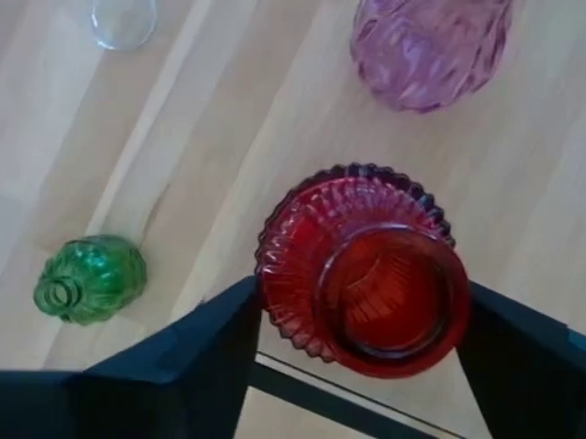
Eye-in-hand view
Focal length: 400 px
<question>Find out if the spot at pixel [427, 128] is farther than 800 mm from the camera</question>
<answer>No.</answer>
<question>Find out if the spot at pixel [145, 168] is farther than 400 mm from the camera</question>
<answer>No.</answer>
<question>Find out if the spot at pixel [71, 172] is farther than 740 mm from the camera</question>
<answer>No.</answer>
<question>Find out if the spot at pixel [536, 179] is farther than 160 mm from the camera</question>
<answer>Yes.</answer>
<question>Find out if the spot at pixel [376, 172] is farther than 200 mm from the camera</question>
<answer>No.</answer>
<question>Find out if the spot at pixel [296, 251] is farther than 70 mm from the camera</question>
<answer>Yes.</answer>
